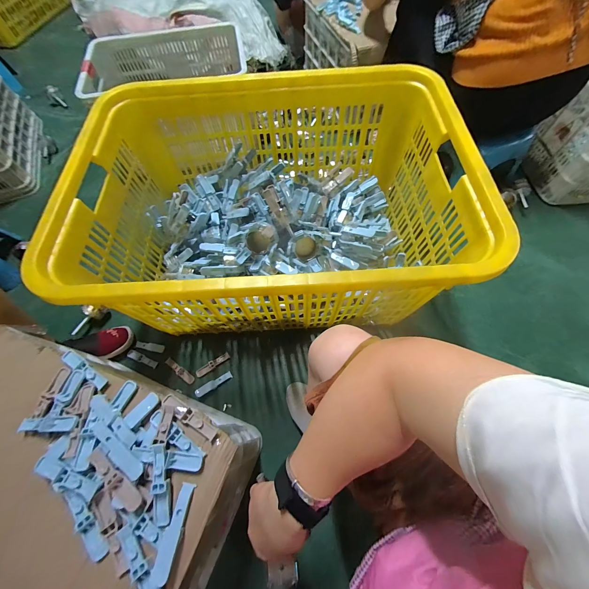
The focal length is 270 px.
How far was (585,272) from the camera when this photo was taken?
848 mm

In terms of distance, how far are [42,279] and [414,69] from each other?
0.873 meters

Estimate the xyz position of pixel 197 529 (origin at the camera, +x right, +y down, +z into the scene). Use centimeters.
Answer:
(-13.0, 31.7, 36.6)

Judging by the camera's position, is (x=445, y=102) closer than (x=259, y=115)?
Yes

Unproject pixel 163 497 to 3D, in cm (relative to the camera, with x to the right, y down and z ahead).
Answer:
(-17.8, 27.5, 36.6)

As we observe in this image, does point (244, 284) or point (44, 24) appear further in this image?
point (44, 24)

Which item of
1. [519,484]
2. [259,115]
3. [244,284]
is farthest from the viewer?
[259,115]

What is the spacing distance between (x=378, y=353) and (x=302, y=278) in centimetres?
19.2

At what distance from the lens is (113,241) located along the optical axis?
0.630m

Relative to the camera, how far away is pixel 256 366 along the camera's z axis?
759 mm

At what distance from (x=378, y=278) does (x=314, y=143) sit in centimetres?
60.6

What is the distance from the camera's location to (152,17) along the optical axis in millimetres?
1239

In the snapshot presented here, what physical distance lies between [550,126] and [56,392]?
1644 millimetres

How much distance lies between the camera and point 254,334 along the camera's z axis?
79.8 cm

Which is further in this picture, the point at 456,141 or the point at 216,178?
the point at 216,178

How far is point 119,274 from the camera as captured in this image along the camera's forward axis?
0.637m

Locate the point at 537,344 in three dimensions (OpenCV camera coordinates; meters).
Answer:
(0.676, 0.139, 0.753)

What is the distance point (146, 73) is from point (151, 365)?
3.976 feet

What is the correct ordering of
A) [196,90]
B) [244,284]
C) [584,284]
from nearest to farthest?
[244,284]
[196,90]
[584,284]

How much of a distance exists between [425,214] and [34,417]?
0.871 m

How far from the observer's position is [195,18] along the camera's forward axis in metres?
1.170

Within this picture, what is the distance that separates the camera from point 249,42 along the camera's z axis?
49.97 inches

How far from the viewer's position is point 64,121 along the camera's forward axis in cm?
135.1
